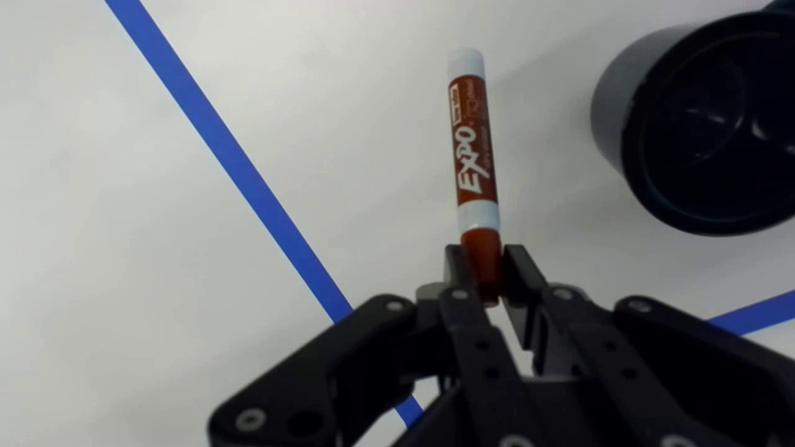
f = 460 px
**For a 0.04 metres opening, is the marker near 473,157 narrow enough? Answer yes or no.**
Yes.

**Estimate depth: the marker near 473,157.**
18.6 centimetres.

